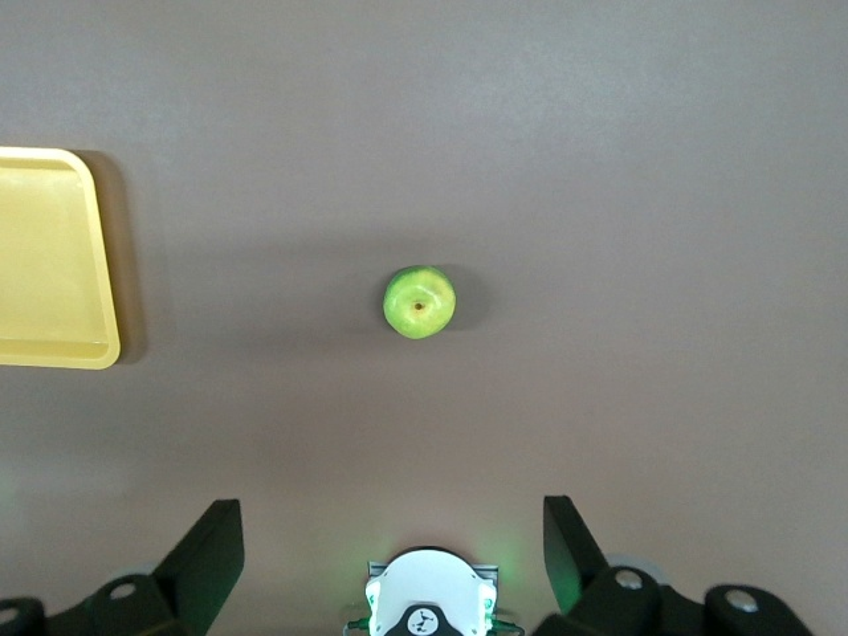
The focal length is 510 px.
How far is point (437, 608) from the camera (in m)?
0.648
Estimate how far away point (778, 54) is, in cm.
51.2
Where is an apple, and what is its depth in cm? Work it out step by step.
Position in the image: (419, 304)
Edges: (393, 327), (445, 275)
Span in pixels = √((445 − 393)² + (327 − 275)²) = 74 px
Physical span ≈ 7.9 cm
Distance = focal length × physical span ÷ span in pixels = 510 × 7.9 ÷ 74 = 54.4 cm
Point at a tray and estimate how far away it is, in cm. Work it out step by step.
Position in the image: (57, 308)
Edges: (60, 150), (60, 366)
Span in pixels = 366 − 150 = 216 px
Physical span ≈ 26.7 cm
Distance = focal length × physical span ÷ span in pixels = 510 × 26.7 ÷ 216 = 63.0 cm
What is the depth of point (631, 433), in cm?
65.6
